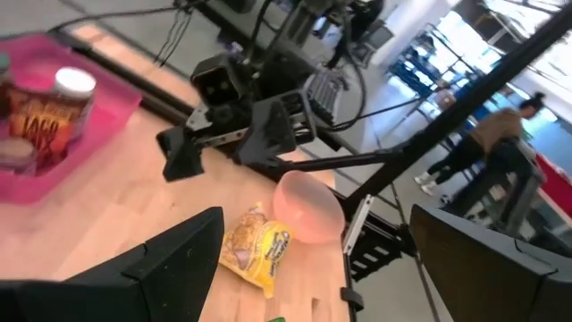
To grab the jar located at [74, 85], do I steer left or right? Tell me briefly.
To reach the jar located at [74, 85], the hand has to go left.
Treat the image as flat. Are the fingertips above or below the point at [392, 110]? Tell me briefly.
In the image, the fingertips are below the point at [392, 110].
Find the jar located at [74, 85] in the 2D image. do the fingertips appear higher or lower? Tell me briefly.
In the 2D image, the fingertips appear lower than the jar located at [74, 85].
